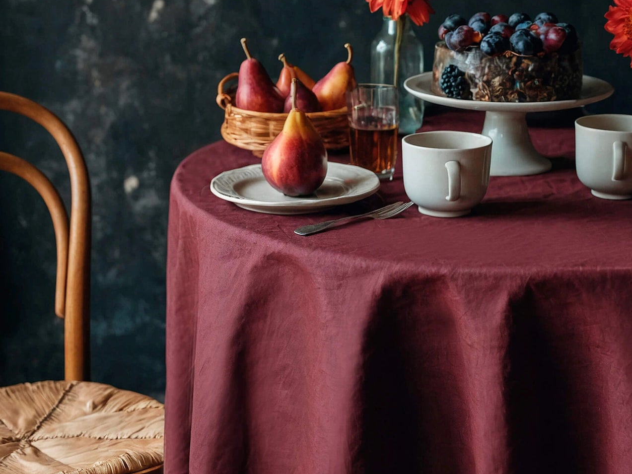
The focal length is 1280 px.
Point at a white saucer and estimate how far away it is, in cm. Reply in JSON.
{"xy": [285, 205], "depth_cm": 127.2}
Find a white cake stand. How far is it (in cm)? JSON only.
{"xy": [511, 123], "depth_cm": 145.4}
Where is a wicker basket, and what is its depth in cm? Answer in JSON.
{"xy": [273, 123], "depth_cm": 149.4}
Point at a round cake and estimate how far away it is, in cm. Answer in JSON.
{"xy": [508, 59], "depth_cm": 140.9}
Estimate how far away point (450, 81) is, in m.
1.443
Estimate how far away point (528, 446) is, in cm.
115.1
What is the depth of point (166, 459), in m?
1.353
